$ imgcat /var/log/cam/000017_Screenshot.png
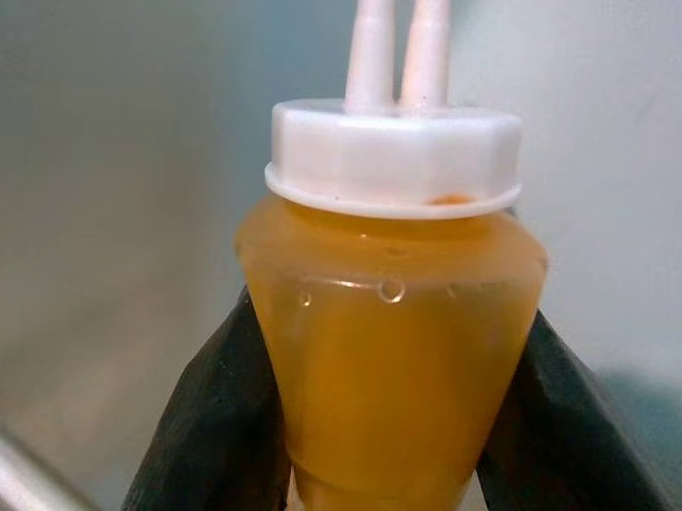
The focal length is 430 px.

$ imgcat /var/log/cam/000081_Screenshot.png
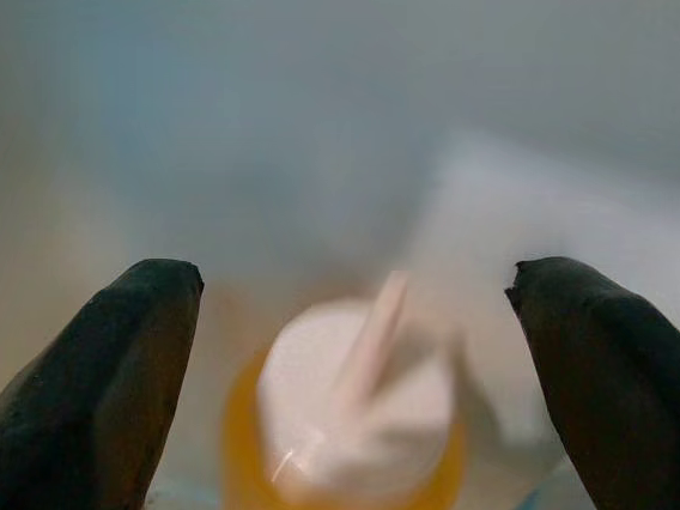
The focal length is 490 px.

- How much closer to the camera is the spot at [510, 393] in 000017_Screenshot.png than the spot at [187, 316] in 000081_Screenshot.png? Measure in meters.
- 0.022 m
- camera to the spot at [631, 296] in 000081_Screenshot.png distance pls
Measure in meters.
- 0.077 m
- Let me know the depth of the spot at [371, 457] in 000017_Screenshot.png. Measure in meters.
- 0.061 m
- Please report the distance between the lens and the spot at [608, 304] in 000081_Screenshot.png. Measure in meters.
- 0.074 m
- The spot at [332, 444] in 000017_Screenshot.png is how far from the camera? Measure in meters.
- 0.061 m
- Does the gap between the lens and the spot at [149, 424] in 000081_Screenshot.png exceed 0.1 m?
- no
